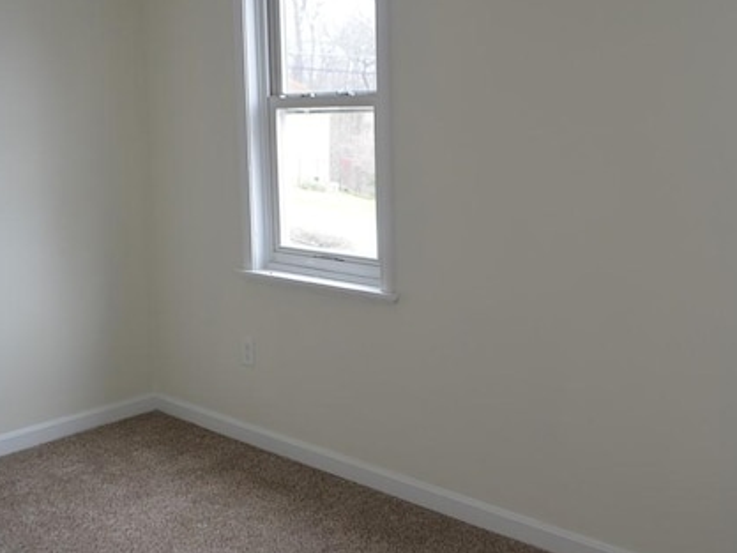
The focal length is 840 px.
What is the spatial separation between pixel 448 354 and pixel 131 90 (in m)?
2.06

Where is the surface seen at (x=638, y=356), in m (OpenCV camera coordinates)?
(0.79, 0.23, 2.45)

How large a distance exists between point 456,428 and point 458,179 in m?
0.87

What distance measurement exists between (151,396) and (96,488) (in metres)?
0.89

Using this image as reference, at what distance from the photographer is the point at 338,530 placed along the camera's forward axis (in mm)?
2934

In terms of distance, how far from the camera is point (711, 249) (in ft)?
7.43

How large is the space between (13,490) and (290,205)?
5.13ft

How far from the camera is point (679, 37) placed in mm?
2241

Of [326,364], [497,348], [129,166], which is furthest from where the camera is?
[129,166]

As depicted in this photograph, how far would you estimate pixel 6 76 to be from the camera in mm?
3530

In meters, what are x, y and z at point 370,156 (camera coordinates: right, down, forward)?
(0.01, -0.46, 3.18)

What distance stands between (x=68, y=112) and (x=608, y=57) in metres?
2.44

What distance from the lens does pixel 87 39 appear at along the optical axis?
12.4 feet

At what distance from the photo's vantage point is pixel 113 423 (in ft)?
13.2

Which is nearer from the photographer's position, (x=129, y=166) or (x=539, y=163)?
(x=539, y=163)

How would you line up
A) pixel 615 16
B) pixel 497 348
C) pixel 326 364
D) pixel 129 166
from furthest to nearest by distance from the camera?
pixel 129 166 → pixel 326 364 → pixel 497 348 → pixel 615 16

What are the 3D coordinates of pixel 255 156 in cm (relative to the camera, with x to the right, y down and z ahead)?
(-47, -50, 353)

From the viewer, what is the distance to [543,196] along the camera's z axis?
2.58 meters

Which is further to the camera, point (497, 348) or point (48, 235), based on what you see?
point (48, 235)

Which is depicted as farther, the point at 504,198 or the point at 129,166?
the point at 129,166

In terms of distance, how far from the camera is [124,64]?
3.91m

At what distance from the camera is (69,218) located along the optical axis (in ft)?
12.5

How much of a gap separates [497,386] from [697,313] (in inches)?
28.9
